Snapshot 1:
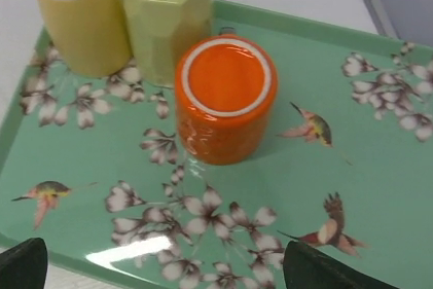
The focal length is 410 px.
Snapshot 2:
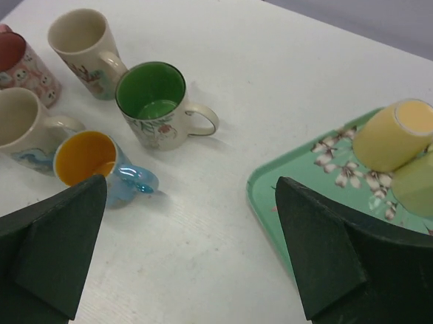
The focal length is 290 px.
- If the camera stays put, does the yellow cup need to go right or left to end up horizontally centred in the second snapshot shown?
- left
